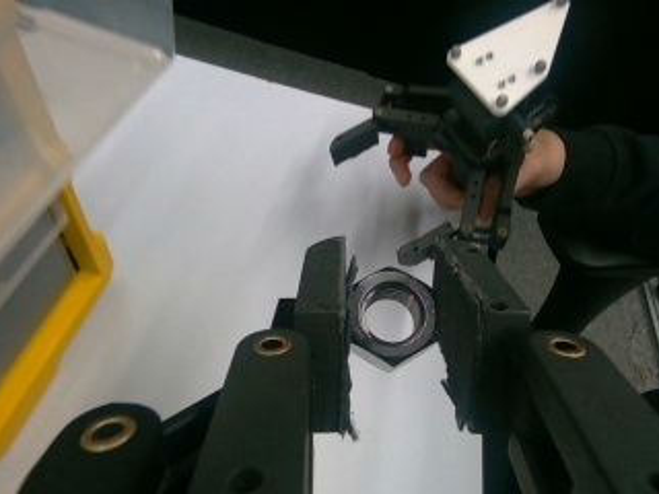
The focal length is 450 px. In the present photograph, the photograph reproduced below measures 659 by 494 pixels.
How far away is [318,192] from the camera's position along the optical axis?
0.421 meters

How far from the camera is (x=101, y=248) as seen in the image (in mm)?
301

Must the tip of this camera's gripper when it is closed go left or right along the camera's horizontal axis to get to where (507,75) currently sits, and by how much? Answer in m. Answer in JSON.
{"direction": "right", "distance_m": 0.088}

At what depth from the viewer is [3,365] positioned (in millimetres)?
259

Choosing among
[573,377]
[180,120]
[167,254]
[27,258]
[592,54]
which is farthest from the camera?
[592,54]

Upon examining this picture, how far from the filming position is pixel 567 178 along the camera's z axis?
1.150 feet

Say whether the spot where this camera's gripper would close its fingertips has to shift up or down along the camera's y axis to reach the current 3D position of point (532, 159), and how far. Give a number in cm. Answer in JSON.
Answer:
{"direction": "up", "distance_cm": 7.3}

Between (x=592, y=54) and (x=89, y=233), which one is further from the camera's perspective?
(x=592, y=54)

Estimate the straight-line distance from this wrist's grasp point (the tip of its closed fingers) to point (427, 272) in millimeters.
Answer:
283

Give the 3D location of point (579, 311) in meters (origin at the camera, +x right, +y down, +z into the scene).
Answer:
(0.289, 0.075, 0.500)

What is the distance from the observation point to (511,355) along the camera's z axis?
0.072m

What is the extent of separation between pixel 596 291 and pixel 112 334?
1.521 feet

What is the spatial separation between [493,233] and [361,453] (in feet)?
0.557

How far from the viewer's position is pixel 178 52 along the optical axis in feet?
4.618

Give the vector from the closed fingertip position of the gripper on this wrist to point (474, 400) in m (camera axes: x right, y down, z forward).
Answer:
(0.010, 0.019, -0.038)

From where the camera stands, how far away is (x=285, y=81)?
141.9 centimetres

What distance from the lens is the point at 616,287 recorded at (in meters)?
0.459

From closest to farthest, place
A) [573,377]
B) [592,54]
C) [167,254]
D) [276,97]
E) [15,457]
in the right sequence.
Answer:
[573,377] < [15,457] < [167,254] < [276,97] < [592,54]

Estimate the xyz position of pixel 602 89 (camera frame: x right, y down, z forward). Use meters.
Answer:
(0.821, -0.474, 1.297)

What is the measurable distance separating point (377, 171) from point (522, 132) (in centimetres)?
20.0

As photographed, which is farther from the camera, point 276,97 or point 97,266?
point 276,97

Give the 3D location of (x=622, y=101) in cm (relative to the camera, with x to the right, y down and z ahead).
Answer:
(89.6, -44.4, 131.2)

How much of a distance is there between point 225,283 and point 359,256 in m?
0.114

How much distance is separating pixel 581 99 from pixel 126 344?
1477 mm

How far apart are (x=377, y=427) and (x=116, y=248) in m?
0.237

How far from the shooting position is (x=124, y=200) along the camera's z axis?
377 millimetres

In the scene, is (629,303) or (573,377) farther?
(629,303)
